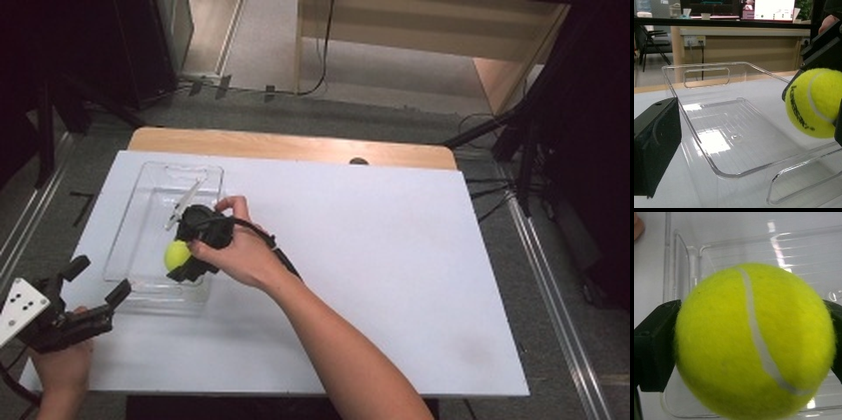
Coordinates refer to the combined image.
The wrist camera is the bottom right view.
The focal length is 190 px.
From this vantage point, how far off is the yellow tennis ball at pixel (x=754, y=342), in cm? About 6 cm.
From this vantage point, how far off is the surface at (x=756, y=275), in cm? I'd say 7 cm.
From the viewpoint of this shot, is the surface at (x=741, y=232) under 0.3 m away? yes
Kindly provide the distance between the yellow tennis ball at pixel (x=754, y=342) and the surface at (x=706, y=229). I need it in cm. The distance is about 19 cm.
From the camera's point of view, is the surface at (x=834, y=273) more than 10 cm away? yes
